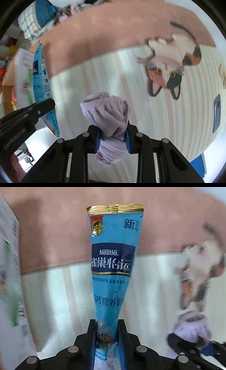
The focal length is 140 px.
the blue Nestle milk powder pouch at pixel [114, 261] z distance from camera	0.081 metres.
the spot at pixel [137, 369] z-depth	0.060 metres.
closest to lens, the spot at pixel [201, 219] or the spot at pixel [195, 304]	The spot at pixel [195, 304].
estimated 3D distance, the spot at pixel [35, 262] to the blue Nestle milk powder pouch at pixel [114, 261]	0.192 metres.
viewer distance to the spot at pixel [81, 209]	0.245 metres.
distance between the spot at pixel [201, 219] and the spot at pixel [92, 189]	0.356 metres.
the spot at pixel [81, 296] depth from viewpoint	0.231 metres.
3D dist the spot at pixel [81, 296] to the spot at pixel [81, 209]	0.173 metres.
